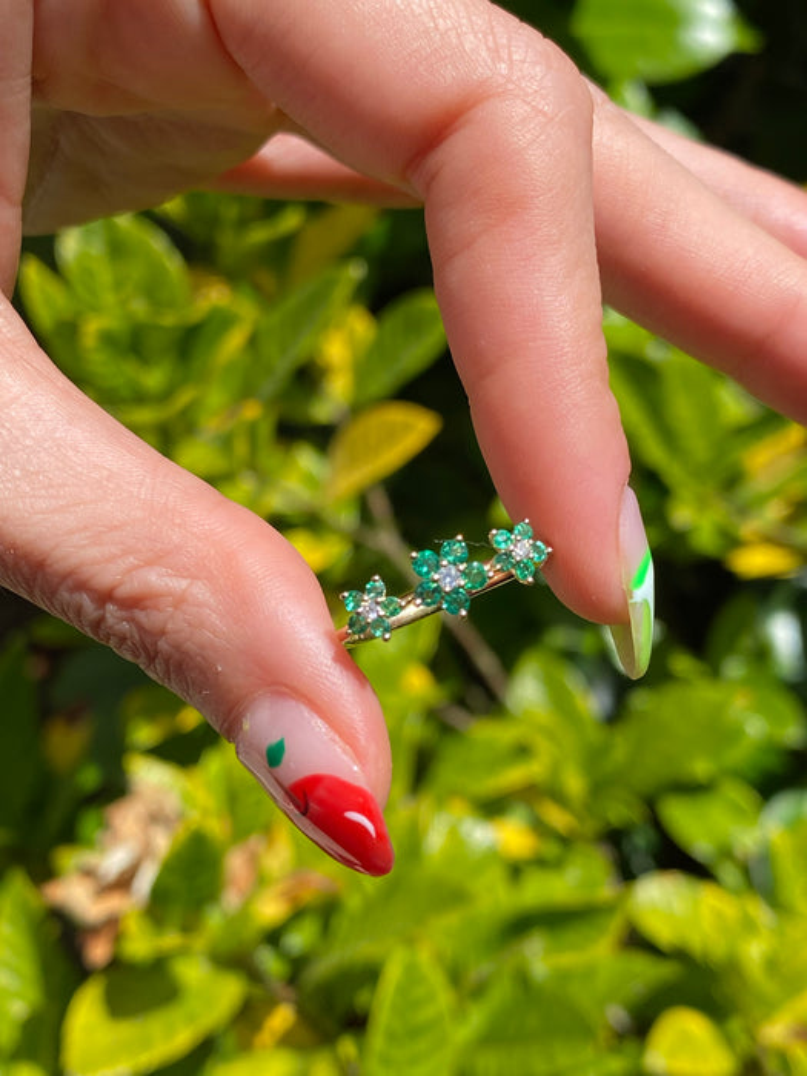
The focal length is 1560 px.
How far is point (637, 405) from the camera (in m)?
0.45
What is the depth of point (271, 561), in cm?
29.2
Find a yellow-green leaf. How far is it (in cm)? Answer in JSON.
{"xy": [146, 1015], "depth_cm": 37.8}
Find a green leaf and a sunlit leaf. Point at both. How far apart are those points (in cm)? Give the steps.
Green leaf: at (704, 733), depth ~ 42.6 cm
Sunlit leaf: at (692, 916), depth ~ 41.3 cm
Gap in the image plane ~ 4.7 cm
Depth gap = 42.6 - 41.3 = 1.3 cm
Distance = sqrt(gap in the image plane**2 + depth gap**2) = sqrt(4.7**2 + 1.3**2) = 4.9 cm
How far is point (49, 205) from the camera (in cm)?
40.4
